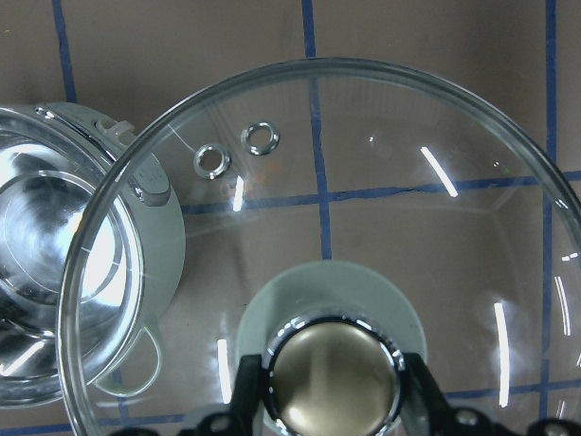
Need depth of the spot at column 501, row 310 from the camera.
A: 18.3 inches
B: 11.4 inches
C: 7.1 inches
A
How far away from the viewer does the spot at column 335, row 232 sit?
A: 38.9 inches
B: 8.2 inches
C: 17.9 inches
C
The spot at column 501, row 310 is how far from the spot at column 476, row 426?
A: 8.5 inches
B: 15.9 inches
B
So how far away from us is the spot at column 229, row 81 in this picture?
A: 7.7 inches
B: 4.0 inches
A
Work out how far the spot at column 476, row 426 is from the camera's viewpoint.
A: 4.2 inches
B: 7.3 inches
A
Please identify which of the spot at column 490, row 108 and the spot at column 201, row 352 is nearest the camera.
A: the spot at column 490, row 108
B: the spot at column 201, row 352
A
Straight-line distance, the spot at column 201, row 352 to the spot at column 335, row 232?
A: 7.4 inches
B: 5.1 inches
A
What is the depth value of the spot at column 547, row 252?
A: 17.5 inches
B: 7.7 inches
C: 26.3 inches
D: 11.6 inches
A
